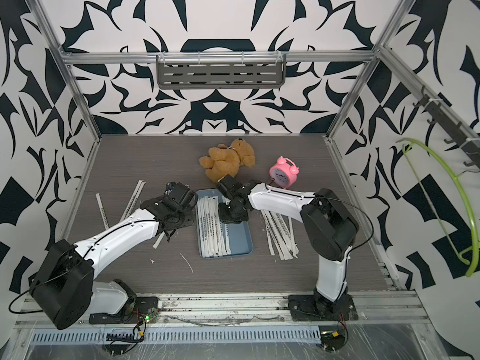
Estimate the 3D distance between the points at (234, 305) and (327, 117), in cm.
93.2
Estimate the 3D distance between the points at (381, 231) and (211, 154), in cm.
71.7
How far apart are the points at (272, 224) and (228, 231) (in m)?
0.168
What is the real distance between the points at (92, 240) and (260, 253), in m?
0.599
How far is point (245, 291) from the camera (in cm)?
79.1
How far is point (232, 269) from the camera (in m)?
0.839
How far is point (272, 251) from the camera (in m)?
0.873
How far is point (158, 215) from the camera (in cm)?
58.8
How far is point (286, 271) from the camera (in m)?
0.838
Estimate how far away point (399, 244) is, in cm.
89.3
